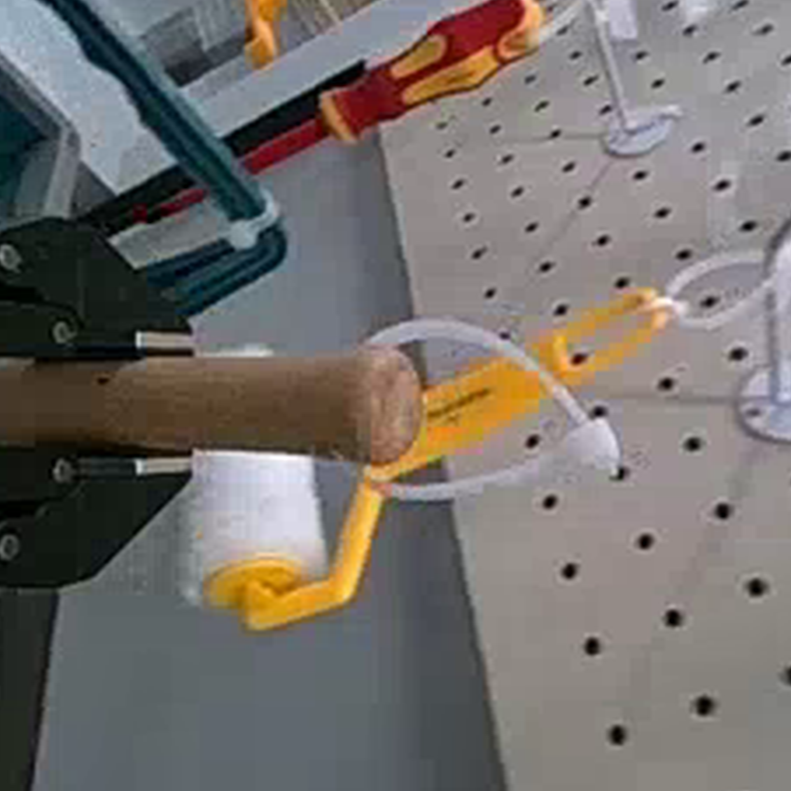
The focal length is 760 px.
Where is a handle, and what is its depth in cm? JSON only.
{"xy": [484, 36], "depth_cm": 31.2}
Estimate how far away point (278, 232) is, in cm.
24.3
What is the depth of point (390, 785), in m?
0.298
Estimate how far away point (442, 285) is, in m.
0.377
